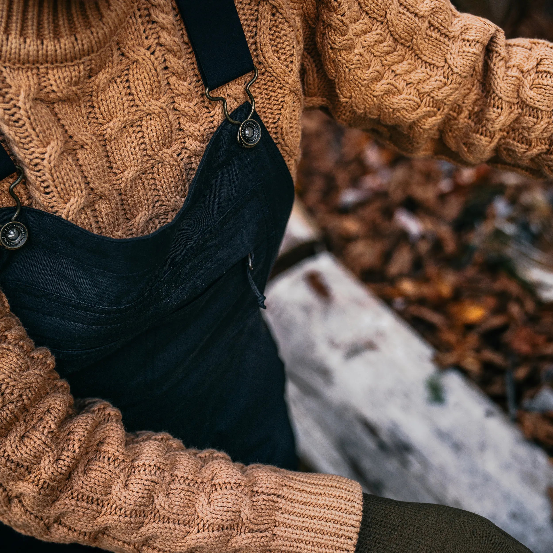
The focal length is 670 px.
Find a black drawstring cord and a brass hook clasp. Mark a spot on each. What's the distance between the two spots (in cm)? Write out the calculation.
Black drawstring cord: pixel (252, 283), depth ≈ 50.0 cm
Brass hook clasp: pixel (248, 124), depth ≈ 45.6 cm
Difference across the image ≈ 10.9 cm
Depth difference = 50.0 - 45.6 = 4.4 cm
Straight-line distance = sqrt(difference across the image^2 + depth difference^2) = sqrt(10.9^2 + 4.4^2) = 11.8 cm
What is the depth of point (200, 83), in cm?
44.1
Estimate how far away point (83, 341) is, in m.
0.445
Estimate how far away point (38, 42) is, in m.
0.379
